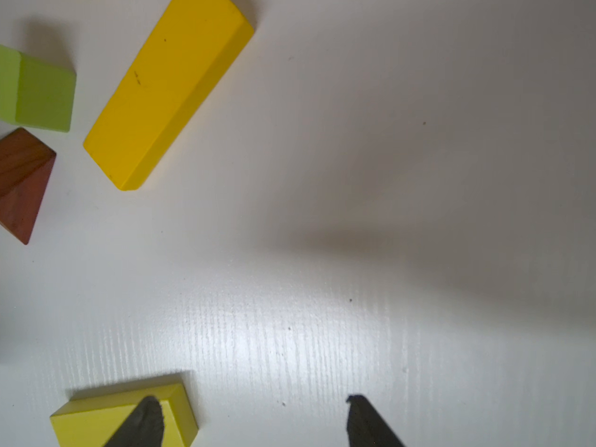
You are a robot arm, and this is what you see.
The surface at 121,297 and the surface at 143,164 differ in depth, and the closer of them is the surface at 143,164.
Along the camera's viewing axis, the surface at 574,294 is 13.8 centimetres out.
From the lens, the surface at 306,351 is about 15.4 centimetres away.
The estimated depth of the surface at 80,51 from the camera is 14.9 centimetres.
